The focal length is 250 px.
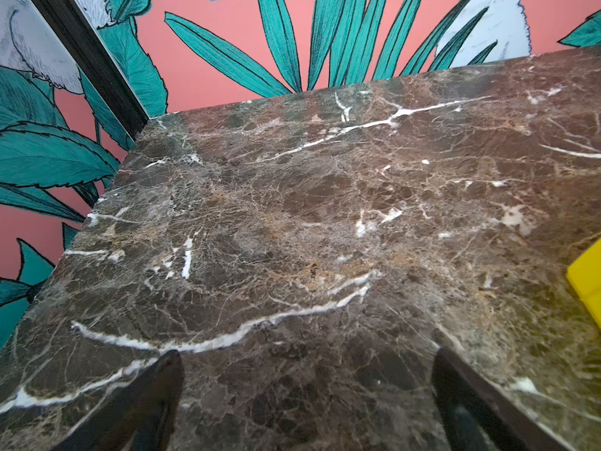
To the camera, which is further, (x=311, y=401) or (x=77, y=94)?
(x=77, y=94)

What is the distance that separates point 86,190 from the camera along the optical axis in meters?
0.347

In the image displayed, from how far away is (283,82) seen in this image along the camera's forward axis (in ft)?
1.281

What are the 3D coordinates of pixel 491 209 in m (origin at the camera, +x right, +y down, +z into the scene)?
(0.153, -0.012, 0.199)

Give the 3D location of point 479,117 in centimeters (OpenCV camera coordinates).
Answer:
(19.4, -11.0, 26.6)

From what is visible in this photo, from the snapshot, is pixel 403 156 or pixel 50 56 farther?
pixel 50 56

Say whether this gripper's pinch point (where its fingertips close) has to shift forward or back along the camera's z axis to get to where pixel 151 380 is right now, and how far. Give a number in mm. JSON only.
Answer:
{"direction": "back", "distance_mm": 18}

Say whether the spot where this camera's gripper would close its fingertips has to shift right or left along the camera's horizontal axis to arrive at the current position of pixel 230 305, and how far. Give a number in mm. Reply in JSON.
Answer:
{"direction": "left", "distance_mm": 53}

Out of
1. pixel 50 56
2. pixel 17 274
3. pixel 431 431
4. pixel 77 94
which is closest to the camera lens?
pixel 431 431

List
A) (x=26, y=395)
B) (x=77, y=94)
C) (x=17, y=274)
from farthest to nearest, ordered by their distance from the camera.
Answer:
(x=77, y=94) → (x=17, y=274) → (x=26, y=395)

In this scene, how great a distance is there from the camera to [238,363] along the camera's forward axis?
6.49 inches

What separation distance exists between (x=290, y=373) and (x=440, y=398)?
89 mm

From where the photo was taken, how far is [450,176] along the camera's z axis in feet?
0.740

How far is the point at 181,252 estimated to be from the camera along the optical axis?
0.226 meters

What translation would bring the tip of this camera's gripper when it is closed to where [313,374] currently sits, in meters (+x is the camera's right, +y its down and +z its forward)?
(0.006, 0.035, 0.058)

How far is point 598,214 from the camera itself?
18.1 centimetres

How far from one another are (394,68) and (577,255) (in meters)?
0.320

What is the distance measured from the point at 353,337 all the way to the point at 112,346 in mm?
170

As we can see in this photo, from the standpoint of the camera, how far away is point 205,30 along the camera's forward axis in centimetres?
34.2

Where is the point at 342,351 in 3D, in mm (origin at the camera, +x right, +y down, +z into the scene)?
(26, 73, 159)

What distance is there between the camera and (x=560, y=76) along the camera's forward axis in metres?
0.284

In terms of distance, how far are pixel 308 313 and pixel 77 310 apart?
0.186m

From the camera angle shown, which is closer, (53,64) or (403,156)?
(403,156)

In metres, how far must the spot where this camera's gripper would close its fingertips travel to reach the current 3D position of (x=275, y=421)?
0.074

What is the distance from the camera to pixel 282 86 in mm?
394

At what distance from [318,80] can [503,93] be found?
24.2 centimetres

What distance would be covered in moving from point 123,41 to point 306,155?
1.025 ft
